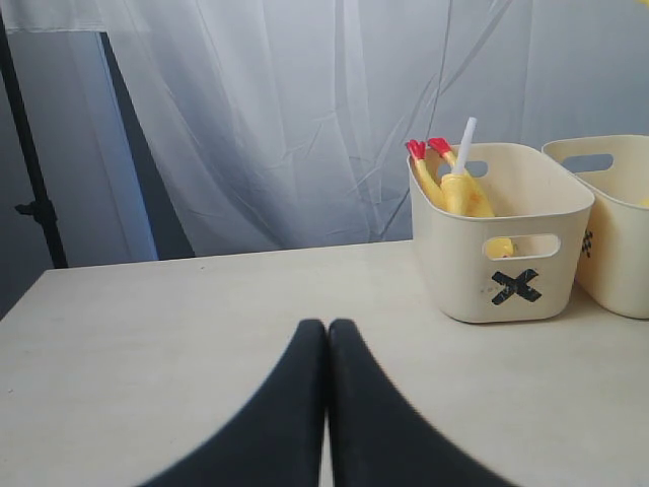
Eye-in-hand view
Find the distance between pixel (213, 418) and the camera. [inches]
I'd say 19.3 inches.

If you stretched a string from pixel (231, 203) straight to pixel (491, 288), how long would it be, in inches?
That's roughly 23.8 inches.

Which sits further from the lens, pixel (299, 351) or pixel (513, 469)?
Pixel (513, 469).

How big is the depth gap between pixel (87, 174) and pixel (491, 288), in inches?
Looks like 20.5 inches.

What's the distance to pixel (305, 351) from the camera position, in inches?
3.8 inches.

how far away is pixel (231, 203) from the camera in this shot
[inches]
It's roughly 40.1 inches from the lens.

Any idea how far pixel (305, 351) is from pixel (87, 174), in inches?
That's roughly 43.5 inches.

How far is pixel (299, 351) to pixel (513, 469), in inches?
Around 15.9 inches.

